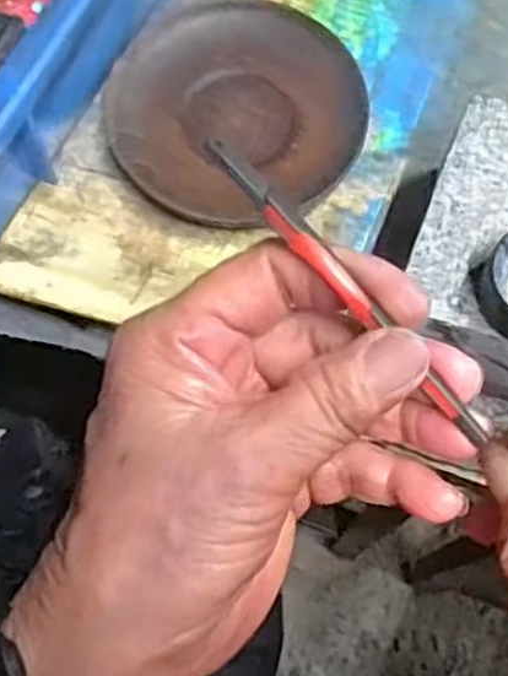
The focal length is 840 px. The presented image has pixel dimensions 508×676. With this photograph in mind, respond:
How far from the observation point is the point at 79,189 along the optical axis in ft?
1.247

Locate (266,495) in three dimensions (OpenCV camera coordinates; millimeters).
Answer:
(3, 36, 192)

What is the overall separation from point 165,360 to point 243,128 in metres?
0.205

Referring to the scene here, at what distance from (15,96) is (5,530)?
0.165 meters

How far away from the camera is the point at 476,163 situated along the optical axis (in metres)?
0.311

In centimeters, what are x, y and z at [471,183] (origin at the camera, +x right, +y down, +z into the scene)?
(8.1, -5.7, 30.8)

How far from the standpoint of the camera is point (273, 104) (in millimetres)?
386

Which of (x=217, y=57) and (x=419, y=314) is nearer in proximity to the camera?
(x=419, y=314)

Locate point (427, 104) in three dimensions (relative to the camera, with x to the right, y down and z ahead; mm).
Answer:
(81, -109, 388)

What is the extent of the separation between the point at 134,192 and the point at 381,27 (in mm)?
144

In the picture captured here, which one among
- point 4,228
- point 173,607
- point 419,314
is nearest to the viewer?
point 173,607

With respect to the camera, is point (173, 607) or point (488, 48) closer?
point (173, 607)

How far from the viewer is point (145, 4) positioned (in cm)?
40.4

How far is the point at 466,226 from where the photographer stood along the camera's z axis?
0.302 metres

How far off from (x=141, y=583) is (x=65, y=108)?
0.813ft

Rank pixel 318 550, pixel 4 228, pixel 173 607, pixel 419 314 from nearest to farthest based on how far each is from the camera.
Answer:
1. pixel 173 607
2. pixel 419 314
3. pixel 4 228
4. pixel 318 550

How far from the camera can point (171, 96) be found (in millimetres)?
382

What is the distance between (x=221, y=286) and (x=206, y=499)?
5.6 centimetres

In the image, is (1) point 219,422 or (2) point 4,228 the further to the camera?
(2) point 4,228

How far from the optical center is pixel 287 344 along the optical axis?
0.226m

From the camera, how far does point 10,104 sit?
30.8 centimetres

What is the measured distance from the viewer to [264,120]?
1.263ft

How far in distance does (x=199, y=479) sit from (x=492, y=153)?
18.9 cm
